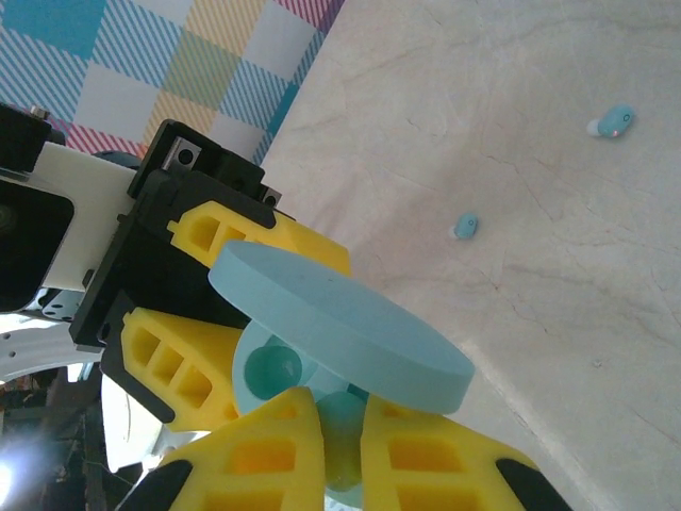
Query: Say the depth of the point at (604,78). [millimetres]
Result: The camera is 301 millimetres from the point at (604,78).
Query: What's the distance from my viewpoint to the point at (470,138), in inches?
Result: 14.9 inches from the camera.
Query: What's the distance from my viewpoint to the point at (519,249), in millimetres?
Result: Maybe 330 millimetres.
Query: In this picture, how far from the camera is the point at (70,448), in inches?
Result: The point at (70,448) sits about 127.8 inches away.
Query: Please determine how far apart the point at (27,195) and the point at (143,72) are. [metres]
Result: About 0.520 metres.
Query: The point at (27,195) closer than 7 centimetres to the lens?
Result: no
